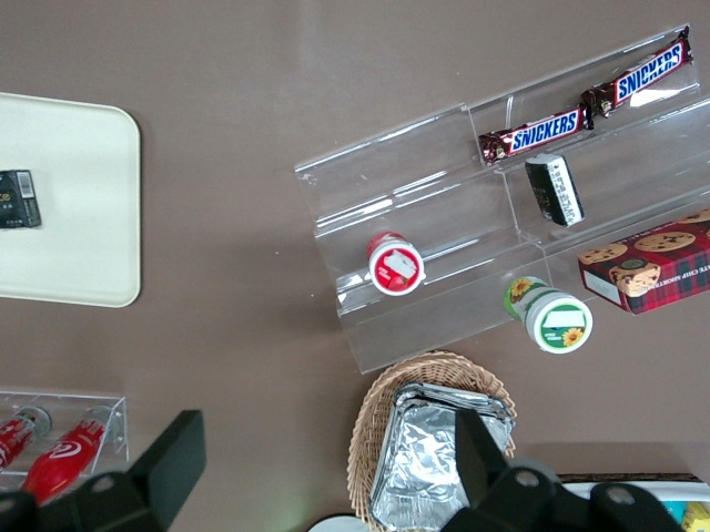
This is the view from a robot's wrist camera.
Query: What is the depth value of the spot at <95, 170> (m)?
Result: 0.562
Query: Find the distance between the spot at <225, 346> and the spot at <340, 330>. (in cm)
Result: 16.2
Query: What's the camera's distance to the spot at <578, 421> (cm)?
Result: 66.1
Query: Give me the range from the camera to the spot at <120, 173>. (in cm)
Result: 56.1
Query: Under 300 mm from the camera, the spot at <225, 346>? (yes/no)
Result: no
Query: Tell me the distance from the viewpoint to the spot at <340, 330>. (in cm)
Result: 62.0
